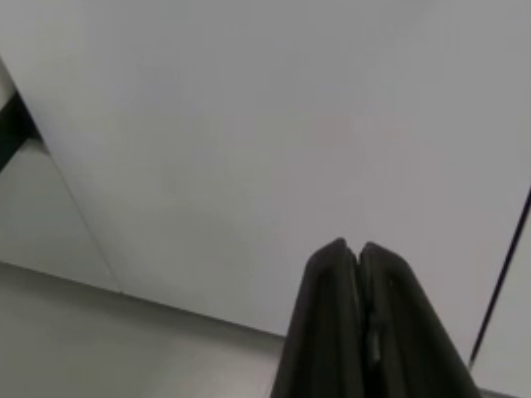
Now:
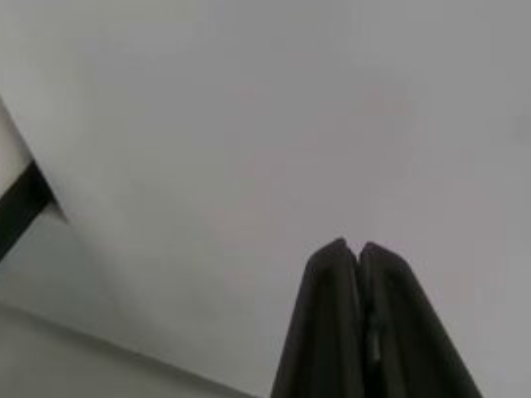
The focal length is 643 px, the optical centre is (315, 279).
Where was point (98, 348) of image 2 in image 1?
[80, 302]
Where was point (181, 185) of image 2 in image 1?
[151, 93]
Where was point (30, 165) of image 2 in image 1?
[13, 98]
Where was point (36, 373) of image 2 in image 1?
[21, 329]
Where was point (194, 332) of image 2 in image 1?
[170, 255]
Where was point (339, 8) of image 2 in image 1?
out of view
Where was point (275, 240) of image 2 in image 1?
[236, 137]
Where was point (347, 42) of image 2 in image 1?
out of view
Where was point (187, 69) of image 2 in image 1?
out of view
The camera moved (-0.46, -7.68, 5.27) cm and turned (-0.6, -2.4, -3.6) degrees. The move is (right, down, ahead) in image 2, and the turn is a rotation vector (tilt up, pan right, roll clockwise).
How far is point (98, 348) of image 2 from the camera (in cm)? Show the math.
Match in image 1: (80, 302)
Lens distortion: small
Corrected for the turn = (80, 302) rotated by (0.6, 2.4, 3.6) degrees = (109, 281)
Disparity in y = 281 − 348 = -67 px
Pixels from centre = 281 − 279 = 2 px
Depth = (focal length × move down − pixels from centre × move ahead) ÷ disparity = (643 × (-7.68) − 2 × 5.27) ÷ (-67) = (-4938.24 − 10.54) ÷ (-67) = -4948.78 ÷ (-67) = 73.9 cm
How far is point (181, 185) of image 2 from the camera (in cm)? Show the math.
Match in image 1: (151, 93)
Lens distortion: small
Corrected for the turn = (151, 93) rotated by (0.6, 2.4, 3.6) degrees = (191, 78)
Disparity in y = 78 − 185 = -107 px
Pixels from centre = 78 − 279 = -201 px
Depth = (focal length × move down − pixels from centre × move ahead) ÷ disparity = (643 × (-7.68) − (-201) × 5.27) ÷ (-107) = (-4938.24 − (-1059.27)) ÷ (-107) = -3878.97 ÷ (-107) = 36.3 cm
